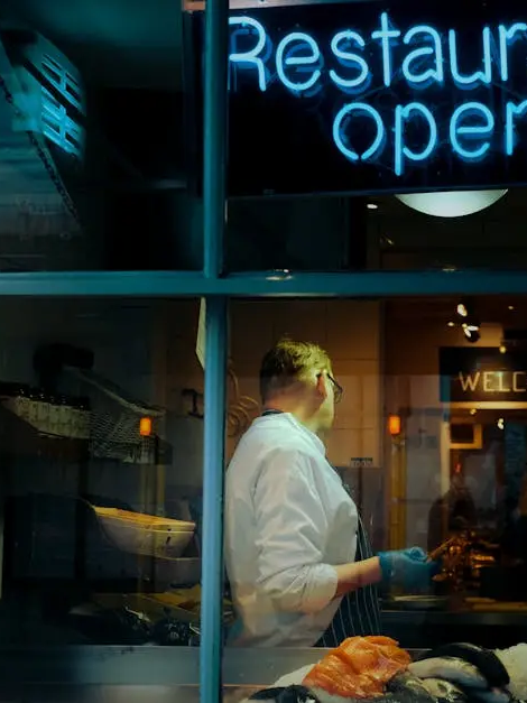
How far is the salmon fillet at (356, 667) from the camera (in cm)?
261.3
